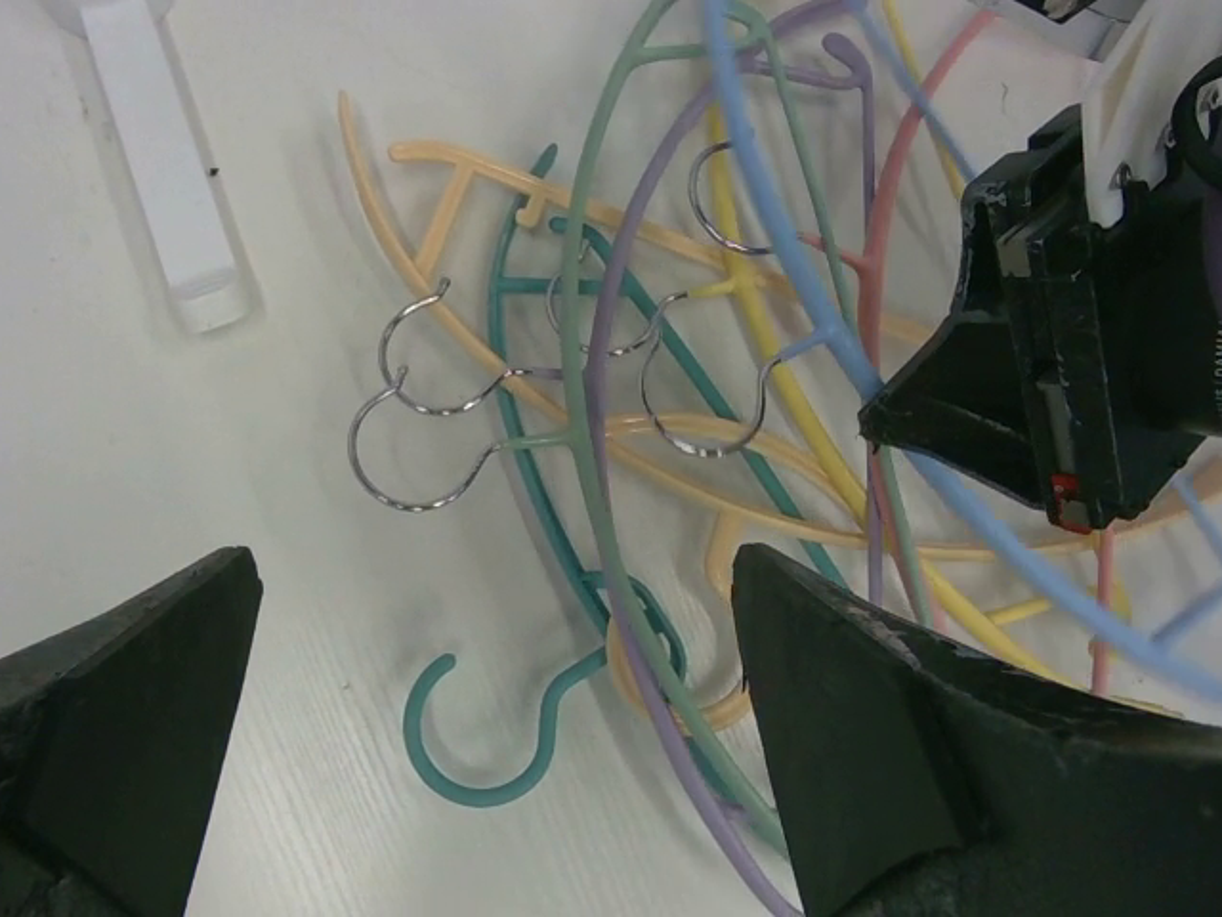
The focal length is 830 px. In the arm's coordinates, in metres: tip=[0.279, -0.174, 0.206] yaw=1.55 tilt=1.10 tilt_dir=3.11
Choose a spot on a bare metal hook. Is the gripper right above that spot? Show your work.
Bare metal hook: at (718, 148)
Where the gripper would land: (480, 611)
Offset right in the picture ~ 0.107 m
Offset up in the picture ~ 0.205 m
Picture right, in the arm's axes = (cos(yaw), sin(yaw)) = (cos(1.55), sin(1.55)) = (0.021, 1.000)
Picture up, in the arm's axes = (-sin(yaw), cos(yaw)) = (-1.000, 0.021)
Move = offset right * picture right + offset up * picture up = 0.107 * (0.021, 1.000) + 0.205 * (-1.000, 0.021) = (-0.203, 0.111) m
Target = tip + move = (0.279, -0.174) + (-0.203, 0.111) = (0.076, -0.063) m
Distance to move = sqrt((-0.203)**2 + 0.111**2) = 0.231 m
Lined up (within 0.02 m)? 0.231 >= 0.02, so no
